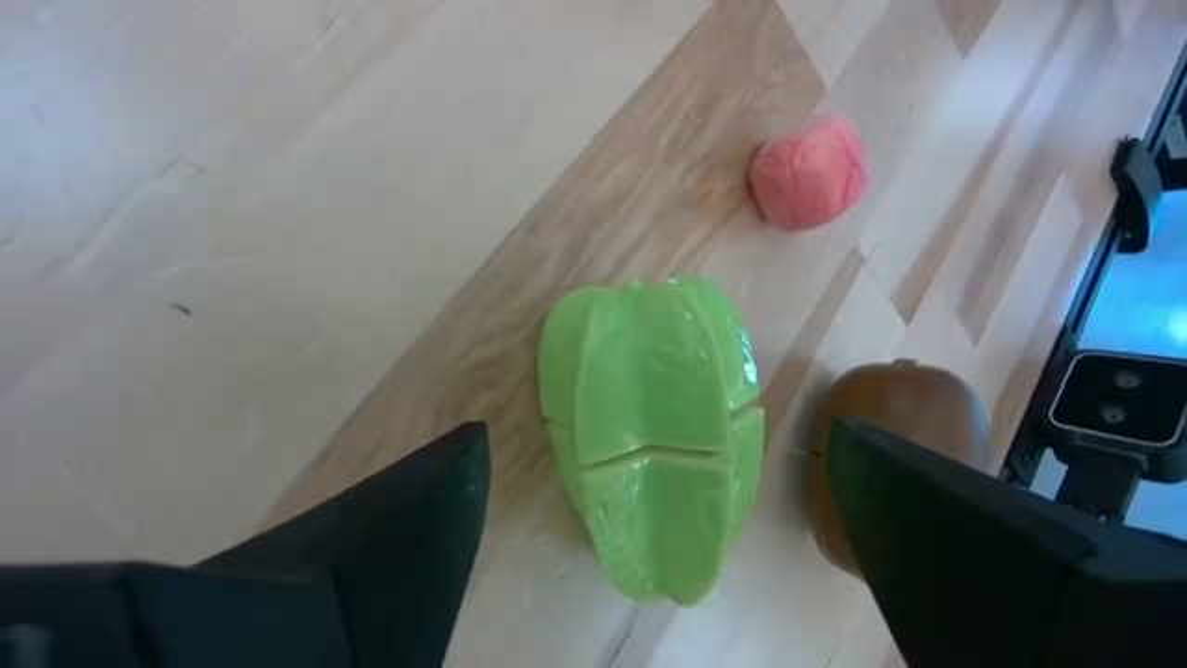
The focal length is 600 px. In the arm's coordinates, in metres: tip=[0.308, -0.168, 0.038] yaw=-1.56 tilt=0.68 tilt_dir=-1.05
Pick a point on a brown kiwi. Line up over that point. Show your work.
Brown kiwi: pixel (913, 399)
Spot straight below the gripper: (630, 438)
Offset right in the picture ≈ 0.099 m
Offset up in the picture ≈ 0.000 m
Picture right, in the arm's axes = (cos(yaw), sin(yaw)) = (cos(-1.56), sin(-1.56)) = (0.011, -1.000)
Picture up, in the arm's axes = (-sin(yaw), cos(yaw)) = (1.000, 0.011)
Move = offset right · picture right + offset up · picture up = 0.099 · (0.011, -1.000) + 0.000 · (1.000, 0.011) = (0.001, -0.099) m
New position = tip + move = (0.308, -0.168) + (0.001, -0.099) = (0.309, -0.267) m
Distance to move = √(0.001² + (-0.099)²) = 0.099 m
Already lined up (within 0.02 m)? 0.099 ≥ 0.02, so no
